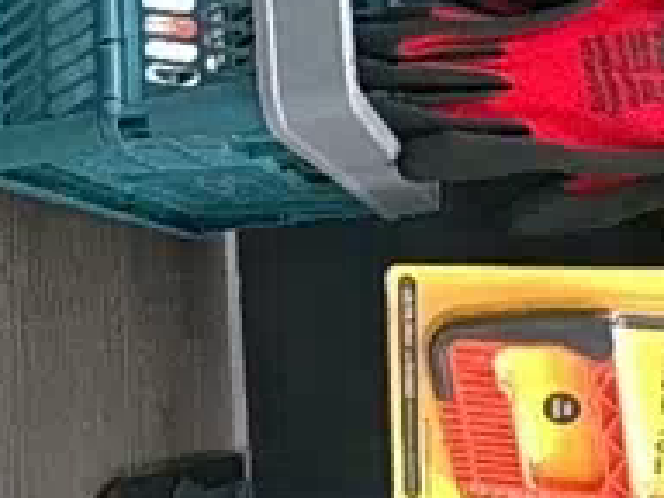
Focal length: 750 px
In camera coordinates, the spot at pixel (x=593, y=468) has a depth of 0.320 metres.
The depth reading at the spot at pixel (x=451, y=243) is 0.468 metres.
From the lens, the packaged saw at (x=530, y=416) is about 0.323 metres away.
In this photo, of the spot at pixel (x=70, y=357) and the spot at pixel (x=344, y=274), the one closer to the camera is the spot at pixel (x=70, y=357).
